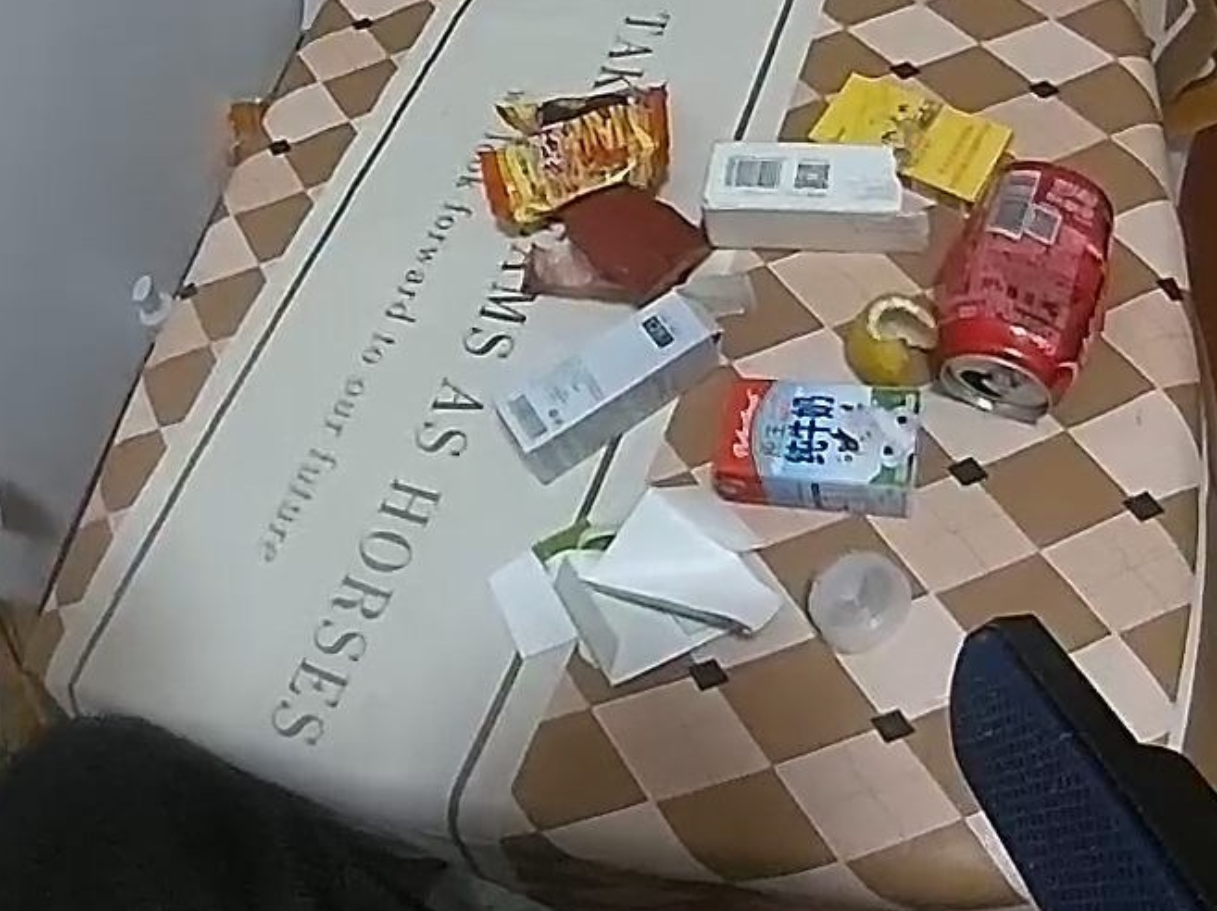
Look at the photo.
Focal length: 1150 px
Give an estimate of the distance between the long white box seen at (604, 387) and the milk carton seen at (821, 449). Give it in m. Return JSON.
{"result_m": 0.104}

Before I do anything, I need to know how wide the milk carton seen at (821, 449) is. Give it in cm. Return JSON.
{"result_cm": 5.5}

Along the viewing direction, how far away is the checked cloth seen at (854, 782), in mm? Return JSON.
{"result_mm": 403}

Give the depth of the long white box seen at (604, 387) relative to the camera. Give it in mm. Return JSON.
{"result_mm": 513}

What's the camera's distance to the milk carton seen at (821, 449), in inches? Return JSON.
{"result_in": 18.0}

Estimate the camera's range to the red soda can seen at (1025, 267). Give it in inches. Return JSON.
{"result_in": 17.7}

